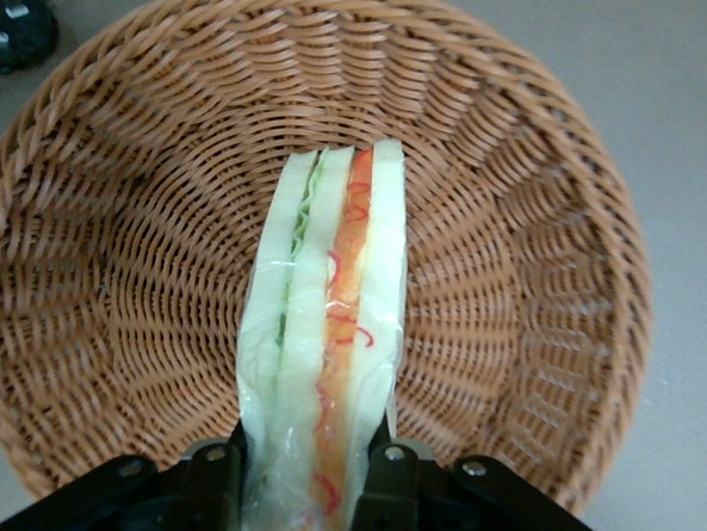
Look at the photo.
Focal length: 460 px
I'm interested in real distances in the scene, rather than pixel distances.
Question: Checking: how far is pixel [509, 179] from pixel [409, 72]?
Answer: 6.5 cm

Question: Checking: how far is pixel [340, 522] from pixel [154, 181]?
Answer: 17.9 cm

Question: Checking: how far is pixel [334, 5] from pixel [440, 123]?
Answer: 6.9 cm

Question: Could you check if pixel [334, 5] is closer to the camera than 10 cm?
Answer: no

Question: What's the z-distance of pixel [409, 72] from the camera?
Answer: 19.2 cm

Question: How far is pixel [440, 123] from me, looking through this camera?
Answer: 21.0 cm

